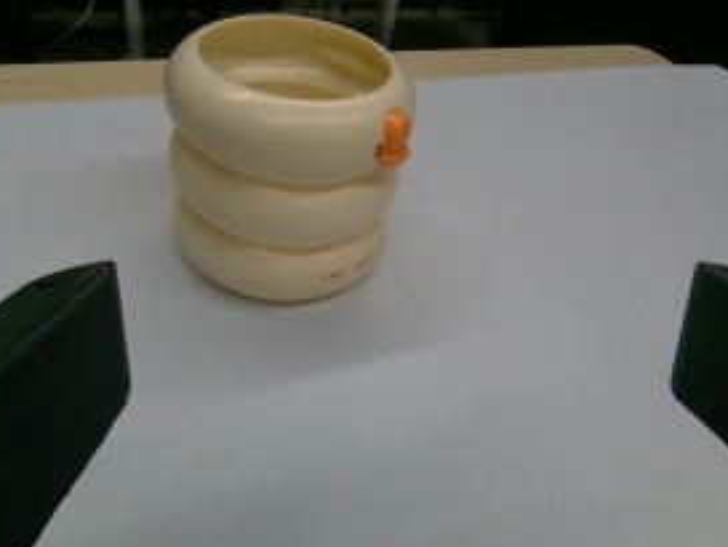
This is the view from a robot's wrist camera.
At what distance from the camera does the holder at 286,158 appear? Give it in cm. 21.1 centimetres
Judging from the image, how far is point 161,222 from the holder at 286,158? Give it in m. 0.117 metres
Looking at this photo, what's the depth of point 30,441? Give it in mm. 67 millimetres
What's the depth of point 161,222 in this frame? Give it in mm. 299 millimetres
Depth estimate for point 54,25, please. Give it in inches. 59.3 inches
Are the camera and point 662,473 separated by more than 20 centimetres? yes
